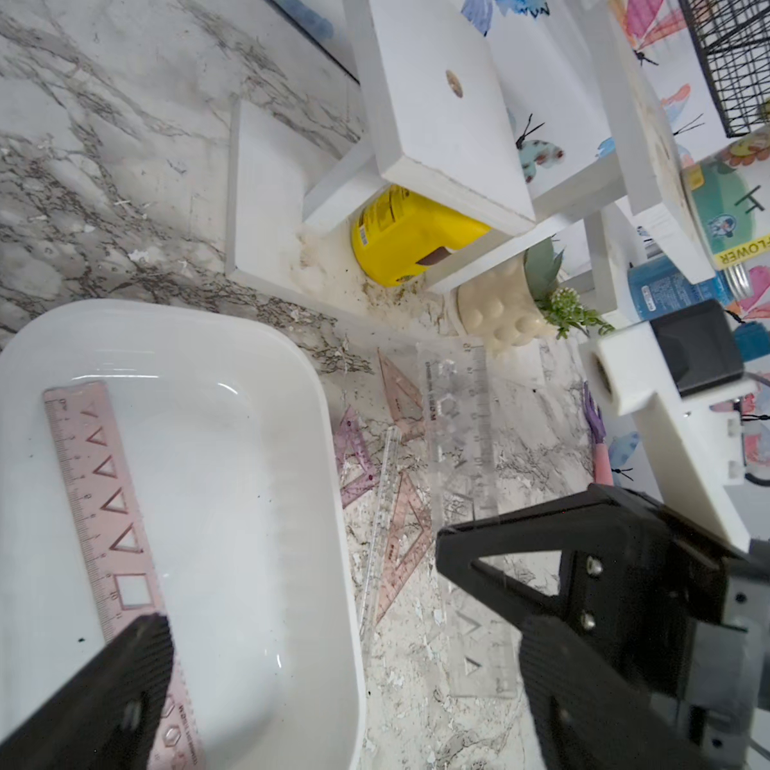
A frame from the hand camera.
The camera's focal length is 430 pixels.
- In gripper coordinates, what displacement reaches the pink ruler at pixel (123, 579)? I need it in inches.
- Move 4.7 in to the left, 3.9 in down and 4.0 in forward.
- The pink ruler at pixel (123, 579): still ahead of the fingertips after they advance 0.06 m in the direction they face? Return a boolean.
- true
